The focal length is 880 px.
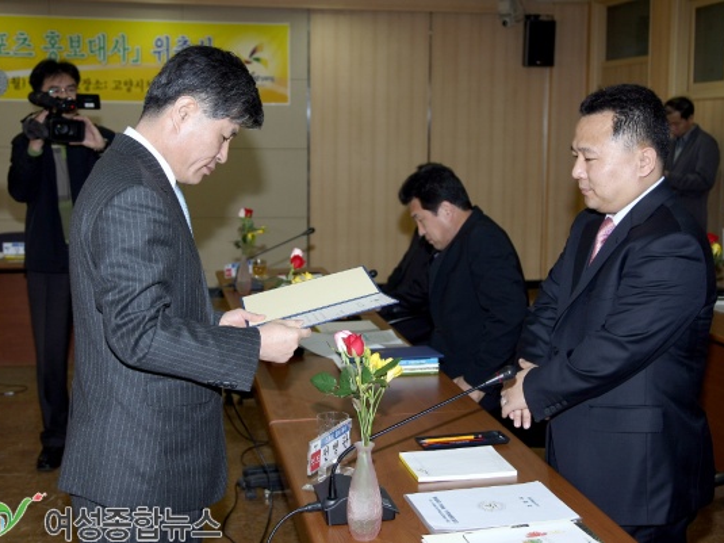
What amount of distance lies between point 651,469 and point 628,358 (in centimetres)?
27

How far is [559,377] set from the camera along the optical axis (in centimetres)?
206

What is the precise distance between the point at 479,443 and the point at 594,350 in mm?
374

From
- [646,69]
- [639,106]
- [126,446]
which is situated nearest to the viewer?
[126,446]

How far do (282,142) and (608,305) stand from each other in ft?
20.0

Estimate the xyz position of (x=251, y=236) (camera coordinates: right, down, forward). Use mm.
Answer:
(-579, -184, 4613)

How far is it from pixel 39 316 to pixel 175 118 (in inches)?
101

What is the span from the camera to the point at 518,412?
7.16 feet

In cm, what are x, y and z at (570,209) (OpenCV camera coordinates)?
(200, -60, 847)

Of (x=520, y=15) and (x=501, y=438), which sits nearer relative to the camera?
(x=501, y=438)

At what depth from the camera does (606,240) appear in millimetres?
2132

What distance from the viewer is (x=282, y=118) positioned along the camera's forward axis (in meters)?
7.89

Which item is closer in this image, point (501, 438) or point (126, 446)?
point (126, 446)

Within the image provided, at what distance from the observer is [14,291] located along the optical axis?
539 centimetres

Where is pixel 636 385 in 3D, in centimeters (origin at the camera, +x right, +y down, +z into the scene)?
(64, 26, 205)

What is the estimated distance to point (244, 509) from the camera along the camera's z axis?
371 centimetres

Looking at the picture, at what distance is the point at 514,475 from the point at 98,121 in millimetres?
6296

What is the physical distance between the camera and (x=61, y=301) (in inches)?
158

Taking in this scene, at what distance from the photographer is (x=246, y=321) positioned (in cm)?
211

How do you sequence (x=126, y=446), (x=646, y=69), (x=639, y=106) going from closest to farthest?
(x=126, y=446) → (x=639, y=106) → (x=646, y=69)

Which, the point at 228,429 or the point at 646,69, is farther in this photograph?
the point at 646,69

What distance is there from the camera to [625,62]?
7.75 m

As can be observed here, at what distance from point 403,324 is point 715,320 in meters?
1.43
